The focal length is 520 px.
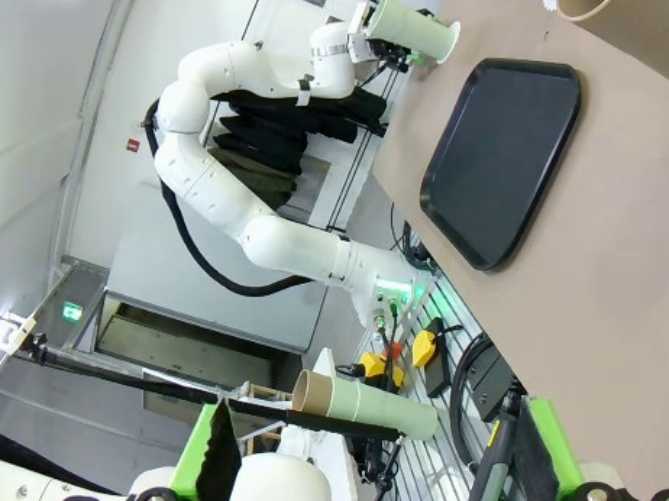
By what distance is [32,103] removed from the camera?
3167mm

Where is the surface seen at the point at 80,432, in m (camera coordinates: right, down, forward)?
(-1.797, 1.254, 3.234)

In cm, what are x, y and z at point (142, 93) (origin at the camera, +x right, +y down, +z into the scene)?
(-167.4, -136.3, 422.2)

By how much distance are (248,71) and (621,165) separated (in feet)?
2.889

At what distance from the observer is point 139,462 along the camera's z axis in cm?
324.0

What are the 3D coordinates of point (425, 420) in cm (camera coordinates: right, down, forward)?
(15.7, 29.8, 87.6)

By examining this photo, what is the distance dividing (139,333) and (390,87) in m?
3.283

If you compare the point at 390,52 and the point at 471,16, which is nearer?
the point at 471,16

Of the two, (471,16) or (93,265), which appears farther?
(93,265)

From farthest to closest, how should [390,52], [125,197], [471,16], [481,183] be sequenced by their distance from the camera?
[125,197], [390,52], [471,16], [481,183]

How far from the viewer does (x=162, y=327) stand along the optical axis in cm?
488.7

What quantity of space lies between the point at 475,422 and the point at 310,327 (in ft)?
13.562

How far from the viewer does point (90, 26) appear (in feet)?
11.766

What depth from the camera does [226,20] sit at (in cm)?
404.5

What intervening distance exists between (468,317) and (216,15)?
12.974ft

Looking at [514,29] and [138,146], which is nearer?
[514,29]

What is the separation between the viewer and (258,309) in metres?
4.742

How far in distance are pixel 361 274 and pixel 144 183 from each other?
3.781 metres

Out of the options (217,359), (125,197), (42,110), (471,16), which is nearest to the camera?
(471,16)

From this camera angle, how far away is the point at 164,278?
4532mm

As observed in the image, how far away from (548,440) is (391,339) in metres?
0.978

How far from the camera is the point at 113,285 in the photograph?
4470mm

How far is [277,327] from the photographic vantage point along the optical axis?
4.803 m
